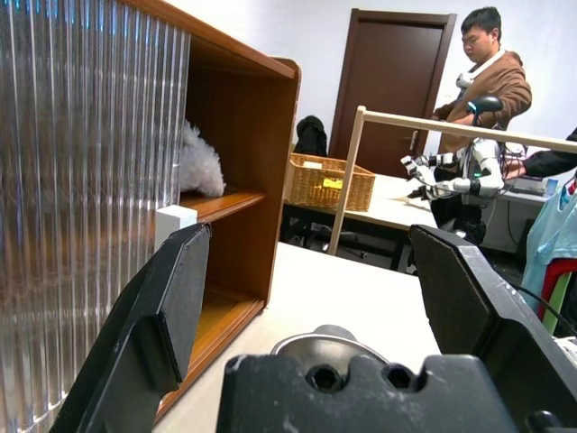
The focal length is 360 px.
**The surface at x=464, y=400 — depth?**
2.2 in.

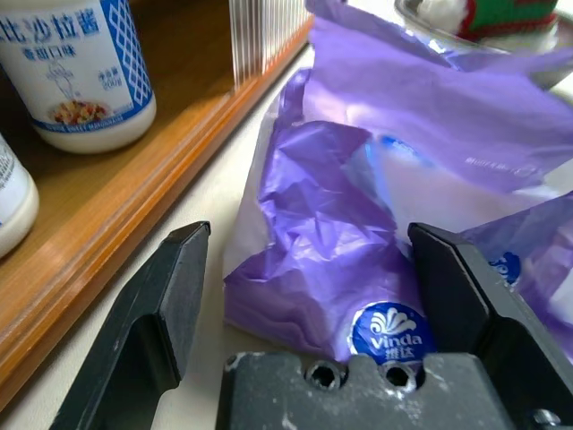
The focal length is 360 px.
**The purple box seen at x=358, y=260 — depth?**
4.1 in.

